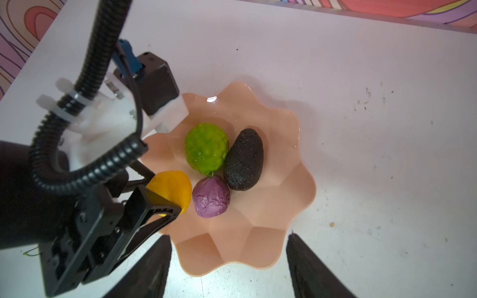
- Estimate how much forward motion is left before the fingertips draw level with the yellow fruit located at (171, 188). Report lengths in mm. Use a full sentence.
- Ignoring sideways offset, the yellow fruit located at (171, 188) is ahead of the fingertips along the tool axis by 89mm.
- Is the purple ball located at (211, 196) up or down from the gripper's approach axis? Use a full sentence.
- For pointing at the purple ball located at (211, 196), the required vertical shift in the gripper's own frame is down.
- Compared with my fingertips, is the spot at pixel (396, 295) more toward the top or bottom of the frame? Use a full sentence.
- The spot at pixel (396, 295) is nearer the bottom of the frame than the fingertips.
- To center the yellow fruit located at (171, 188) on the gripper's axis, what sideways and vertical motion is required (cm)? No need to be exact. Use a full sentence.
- In the gripper's own frame, pointing the fingers straight at the yellow fruit located at (171, 188) calls for a shift of 6cm to the left and 4cm down.
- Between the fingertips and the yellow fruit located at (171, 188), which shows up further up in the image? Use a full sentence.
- In the image, the yellow fruit located at (171, 188) appears further up.
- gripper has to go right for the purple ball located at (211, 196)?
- no
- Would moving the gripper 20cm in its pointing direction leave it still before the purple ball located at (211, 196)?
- no
